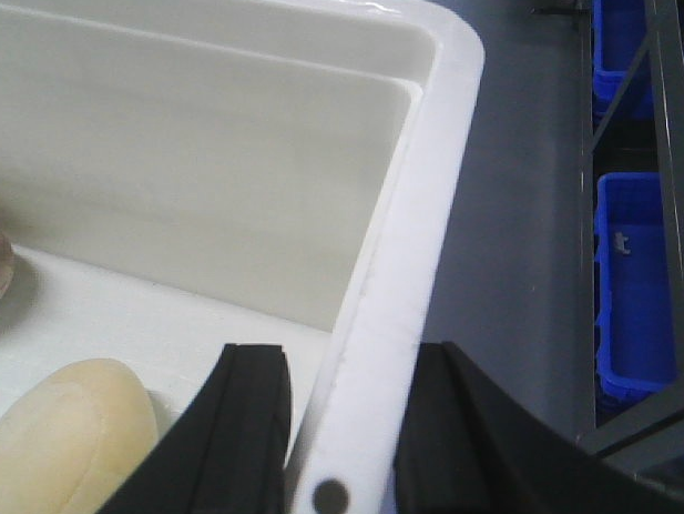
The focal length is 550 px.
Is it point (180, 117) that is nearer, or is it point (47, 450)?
point (180, 117)

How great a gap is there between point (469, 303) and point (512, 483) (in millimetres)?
1152

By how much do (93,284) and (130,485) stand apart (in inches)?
12.76

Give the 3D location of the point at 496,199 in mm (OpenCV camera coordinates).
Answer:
(367, -138, 1308)

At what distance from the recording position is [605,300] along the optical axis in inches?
39.33

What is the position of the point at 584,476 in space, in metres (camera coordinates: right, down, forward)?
(0.029, 0.027, 0.068)

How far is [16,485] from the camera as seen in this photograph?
245mm

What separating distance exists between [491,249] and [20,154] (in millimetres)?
1089

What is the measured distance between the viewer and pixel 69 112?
229 mm

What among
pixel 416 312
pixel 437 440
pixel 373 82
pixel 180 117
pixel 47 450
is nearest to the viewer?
pixel 437 440

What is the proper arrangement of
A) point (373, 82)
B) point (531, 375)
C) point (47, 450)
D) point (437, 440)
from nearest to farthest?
point (437, 440), point (373, 82), point (47, 450), point (531, 375)

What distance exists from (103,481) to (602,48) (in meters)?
1.50

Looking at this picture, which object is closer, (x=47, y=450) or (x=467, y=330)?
(x=47, y=450)

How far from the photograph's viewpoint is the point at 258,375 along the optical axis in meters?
0.10

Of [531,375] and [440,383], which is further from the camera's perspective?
[531,375]

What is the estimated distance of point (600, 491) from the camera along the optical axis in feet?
0.21

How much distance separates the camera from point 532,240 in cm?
124.6

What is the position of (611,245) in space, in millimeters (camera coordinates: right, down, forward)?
(527, -22, 1084)

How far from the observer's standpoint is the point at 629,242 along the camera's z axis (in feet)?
3.54

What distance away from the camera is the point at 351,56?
6.62 inches

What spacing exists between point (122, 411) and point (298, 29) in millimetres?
200

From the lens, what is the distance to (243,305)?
343mm

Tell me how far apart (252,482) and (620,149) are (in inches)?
53.54
